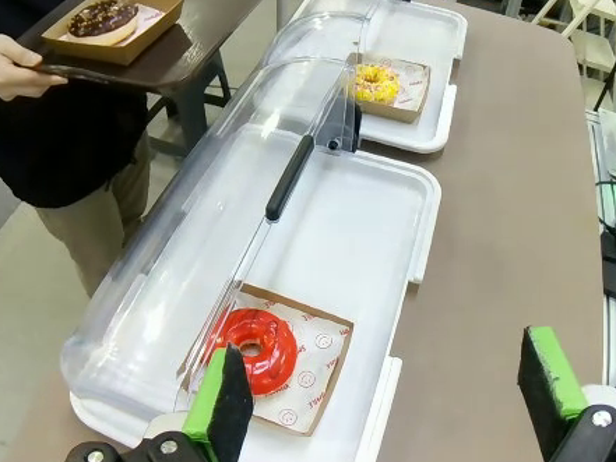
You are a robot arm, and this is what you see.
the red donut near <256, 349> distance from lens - 49.6 cm
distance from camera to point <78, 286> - 156.8 cm
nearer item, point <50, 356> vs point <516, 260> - point <516, 260>
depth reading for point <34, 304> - 151.1 cm
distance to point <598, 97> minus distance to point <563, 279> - 134.1 cm
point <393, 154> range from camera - 71.6 cm
